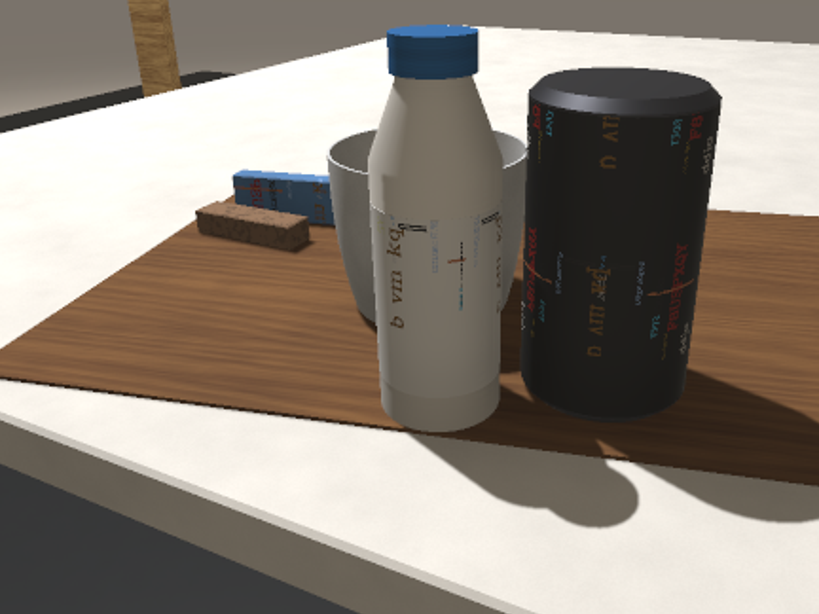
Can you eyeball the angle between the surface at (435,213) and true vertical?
Roughly 1°.
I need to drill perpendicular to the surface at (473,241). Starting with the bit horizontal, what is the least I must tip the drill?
Roughly 0°.
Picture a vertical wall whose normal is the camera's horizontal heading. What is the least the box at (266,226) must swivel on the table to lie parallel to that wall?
Roughly 29°.
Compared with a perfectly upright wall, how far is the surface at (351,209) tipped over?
Roughly 2°.
